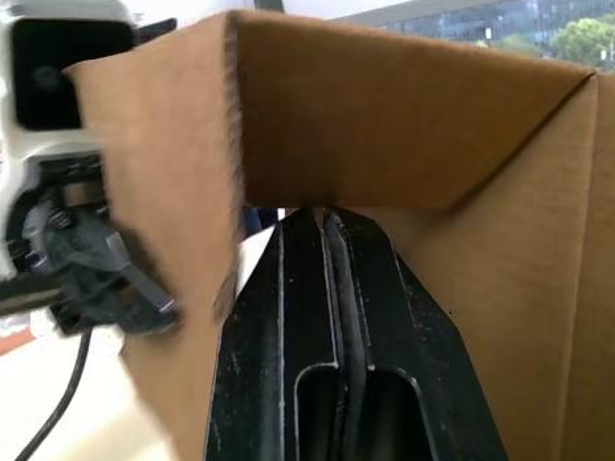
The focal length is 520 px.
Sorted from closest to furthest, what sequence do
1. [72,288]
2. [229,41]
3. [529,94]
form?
[229,41], [529,94], [72,288]

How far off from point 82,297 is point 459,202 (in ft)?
0.36

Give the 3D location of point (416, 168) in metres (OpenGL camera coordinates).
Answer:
(0.019, 0.011, -0.091)

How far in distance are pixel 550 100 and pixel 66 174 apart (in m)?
0.15

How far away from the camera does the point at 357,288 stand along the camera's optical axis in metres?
0.07

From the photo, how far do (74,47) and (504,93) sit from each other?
0.486ft

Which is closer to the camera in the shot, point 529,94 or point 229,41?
point 229,41

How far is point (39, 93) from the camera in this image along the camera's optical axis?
0.17 m

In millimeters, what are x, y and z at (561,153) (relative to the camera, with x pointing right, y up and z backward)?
(43, 13, -89)

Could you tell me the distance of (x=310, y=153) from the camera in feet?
0.27

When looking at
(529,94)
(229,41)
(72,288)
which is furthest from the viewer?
(72,288)

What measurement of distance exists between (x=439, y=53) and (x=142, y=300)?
0.282ft

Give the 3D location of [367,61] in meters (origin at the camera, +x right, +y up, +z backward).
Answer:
(0.008, 0.023, -0.069)

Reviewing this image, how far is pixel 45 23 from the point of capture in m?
0.16

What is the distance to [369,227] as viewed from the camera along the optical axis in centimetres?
7.7

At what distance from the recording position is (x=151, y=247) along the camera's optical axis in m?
0.12

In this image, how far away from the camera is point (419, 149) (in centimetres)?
8.6

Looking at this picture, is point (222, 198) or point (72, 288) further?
point (72, 288)

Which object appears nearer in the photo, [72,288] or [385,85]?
[385,85]

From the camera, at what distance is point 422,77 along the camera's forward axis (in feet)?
0.24

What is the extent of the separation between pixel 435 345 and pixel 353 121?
0.03 m

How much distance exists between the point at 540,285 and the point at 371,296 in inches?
1.79

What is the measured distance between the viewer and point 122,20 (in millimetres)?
179
